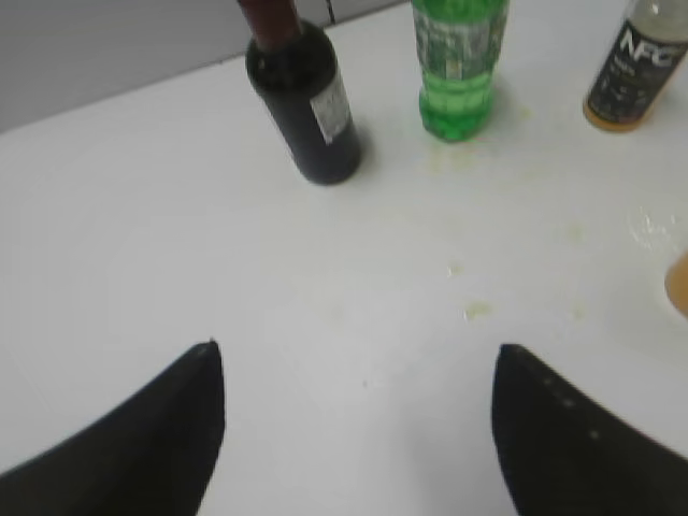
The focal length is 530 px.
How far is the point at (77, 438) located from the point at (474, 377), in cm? roughly 35.8 cm
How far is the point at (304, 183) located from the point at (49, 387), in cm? roughly 28.4 cm
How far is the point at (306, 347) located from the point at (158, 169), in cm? roughly 23.9 cm
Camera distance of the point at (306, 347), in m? roughly 0.433 m
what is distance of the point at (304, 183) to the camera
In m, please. roughly 0.489 m
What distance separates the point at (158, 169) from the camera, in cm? roughly 52.4 cm
